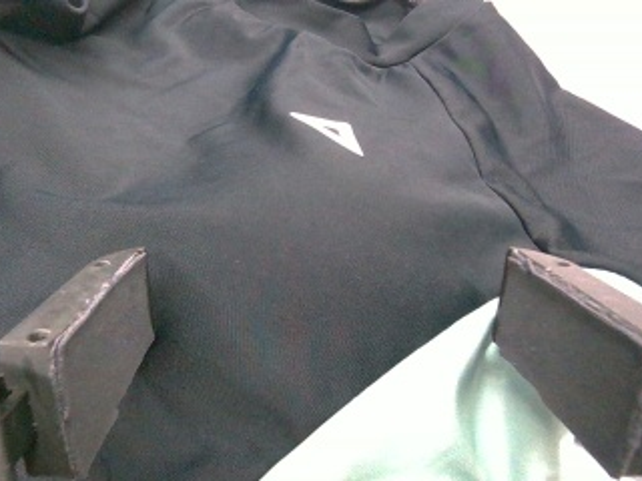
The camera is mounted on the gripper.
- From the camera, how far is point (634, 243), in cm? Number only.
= 14.7
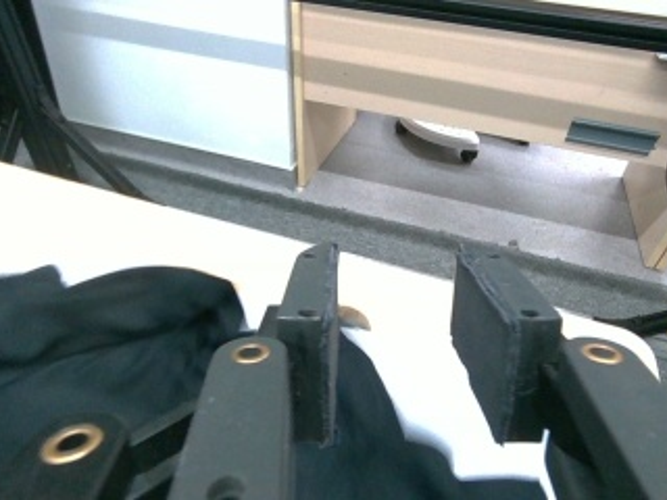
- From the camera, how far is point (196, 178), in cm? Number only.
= 166.3
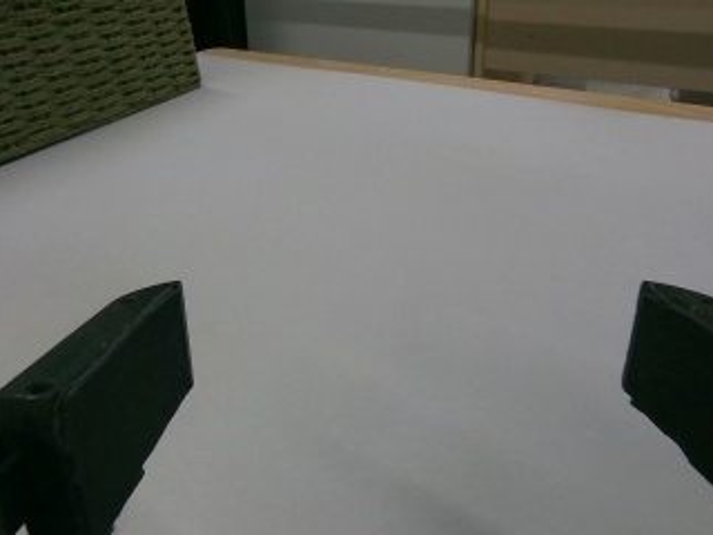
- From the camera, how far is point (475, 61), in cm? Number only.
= 144.9
